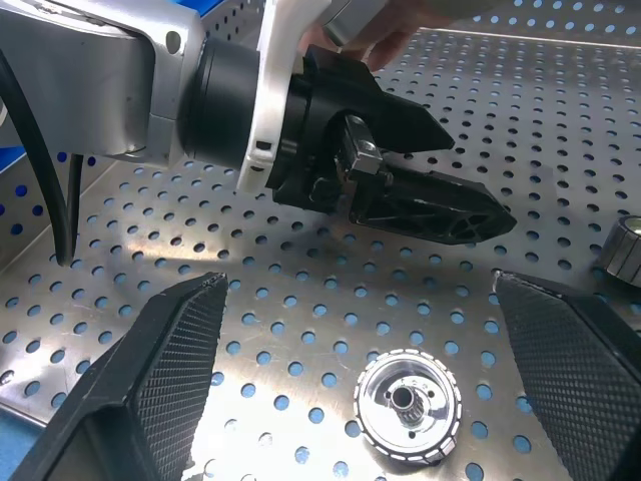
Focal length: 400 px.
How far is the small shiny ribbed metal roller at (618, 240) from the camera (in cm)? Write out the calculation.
Real span ≈ 2.8 cm
Edge pixels: (618, 218), (618, 279)
Span in pixels = 279 - 218 = 61 px
Depth = focal length × real span / span in pixels = 400 × 2.8 / 61 = 18.4 cm
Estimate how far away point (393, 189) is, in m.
0.147
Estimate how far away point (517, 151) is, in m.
0.255
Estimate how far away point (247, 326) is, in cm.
18.3
